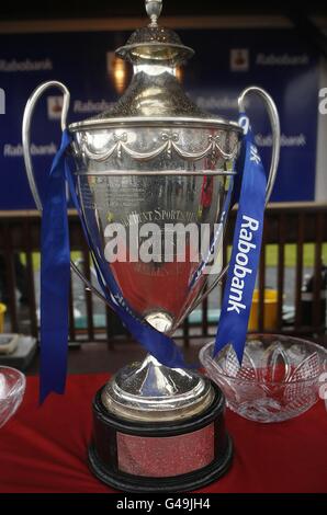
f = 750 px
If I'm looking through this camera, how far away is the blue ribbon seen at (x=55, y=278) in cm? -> The blue ribbon seen at (x=55, y=278) sits about 100.1 centimetres away.
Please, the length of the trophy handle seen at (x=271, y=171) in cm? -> It comes to about 33.0 centimetres.
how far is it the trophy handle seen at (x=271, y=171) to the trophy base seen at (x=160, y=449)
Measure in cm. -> Looks like 40.7 centimetres.
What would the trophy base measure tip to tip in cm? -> Looks like 18.3 centimetres.
